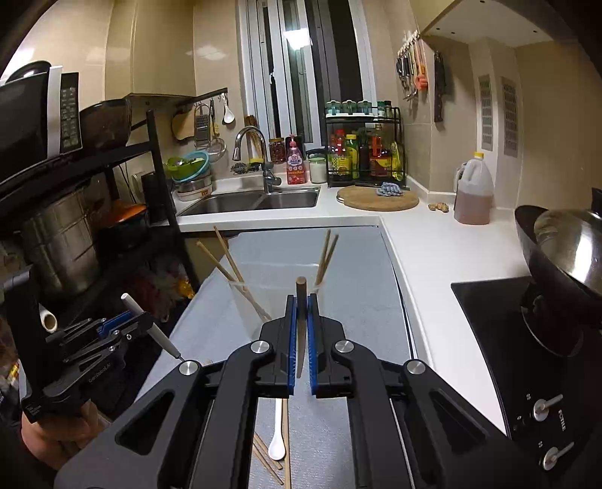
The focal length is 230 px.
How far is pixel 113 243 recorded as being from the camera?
64.5cm

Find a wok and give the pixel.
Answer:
(530, 243)

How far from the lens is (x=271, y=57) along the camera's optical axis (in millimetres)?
1072

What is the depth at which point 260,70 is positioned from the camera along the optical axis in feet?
3.711

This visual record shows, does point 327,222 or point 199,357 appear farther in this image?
point 327,222

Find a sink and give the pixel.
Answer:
[256, 199]

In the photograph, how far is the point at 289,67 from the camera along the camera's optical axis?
1091 mm

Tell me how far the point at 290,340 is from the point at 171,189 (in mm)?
1412

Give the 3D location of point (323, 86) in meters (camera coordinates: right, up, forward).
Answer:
(0.134, 0.939, 1.117)

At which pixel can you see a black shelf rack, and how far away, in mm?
(164,178), 778 mm

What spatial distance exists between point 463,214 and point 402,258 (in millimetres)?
368

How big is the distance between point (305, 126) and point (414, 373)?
1.430m

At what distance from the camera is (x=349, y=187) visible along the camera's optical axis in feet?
3.402

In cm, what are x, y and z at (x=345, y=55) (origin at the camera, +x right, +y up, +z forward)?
(26.1, 111.5, 98.8)

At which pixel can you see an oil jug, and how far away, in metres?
[473, 192], 0.583 metres

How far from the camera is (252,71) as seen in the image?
1.125m

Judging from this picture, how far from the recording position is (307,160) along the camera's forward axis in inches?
50.02

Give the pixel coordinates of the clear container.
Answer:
[278, 290]

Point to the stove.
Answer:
(500, 339)

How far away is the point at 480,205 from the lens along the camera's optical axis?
59.3 cm

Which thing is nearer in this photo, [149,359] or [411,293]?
[411,293]

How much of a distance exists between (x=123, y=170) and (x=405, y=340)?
4.110 ft

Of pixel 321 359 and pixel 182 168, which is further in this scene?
pixel 182 168
